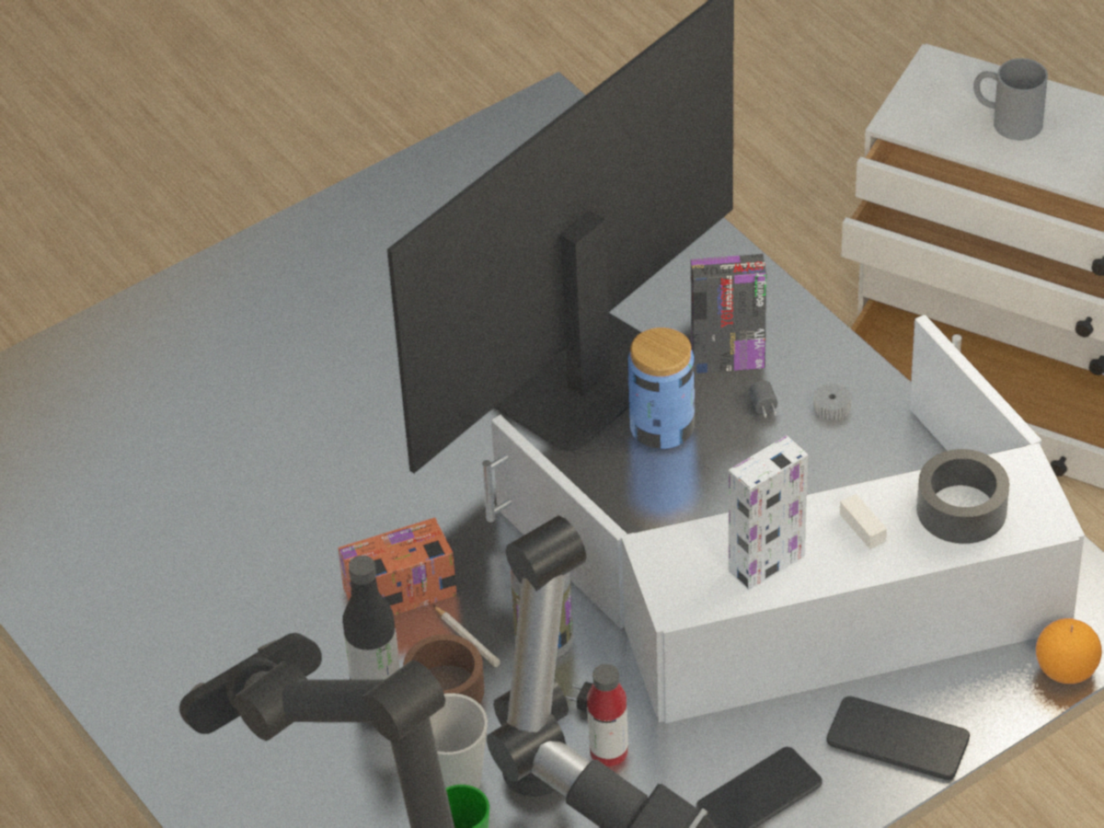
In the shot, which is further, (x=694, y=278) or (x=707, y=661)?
(x=694, y=278)

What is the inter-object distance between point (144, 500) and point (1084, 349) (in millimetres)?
1558

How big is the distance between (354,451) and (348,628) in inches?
17.02

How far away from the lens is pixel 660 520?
407.1 centimetres

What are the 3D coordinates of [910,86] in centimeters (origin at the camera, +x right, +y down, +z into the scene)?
(53.7, -49.0, 492.8)

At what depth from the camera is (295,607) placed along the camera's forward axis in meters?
3.996

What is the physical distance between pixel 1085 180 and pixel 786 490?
1.269 m

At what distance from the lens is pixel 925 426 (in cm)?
415.7

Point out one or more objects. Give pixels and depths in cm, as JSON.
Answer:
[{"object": "box", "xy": [406, 565], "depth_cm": 393.1}, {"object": "bottle", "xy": [607, 717], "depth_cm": 374.7}]

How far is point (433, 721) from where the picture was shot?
12.386 feet

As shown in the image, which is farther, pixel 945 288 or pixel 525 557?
pixel 945 288

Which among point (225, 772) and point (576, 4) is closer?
point (225, 772)

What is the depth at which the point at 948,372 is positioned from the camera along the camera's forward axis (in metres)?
4.038

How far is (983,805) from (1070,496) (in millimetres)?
594

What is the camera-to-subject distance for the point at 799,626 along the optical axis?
378.9 cm

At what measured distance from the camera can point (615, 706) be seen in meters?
3.740

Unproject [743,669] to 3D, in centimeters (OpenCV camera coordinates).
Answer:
(22.3, 29.6, 381.9)

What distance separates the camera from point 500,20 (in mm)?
5723
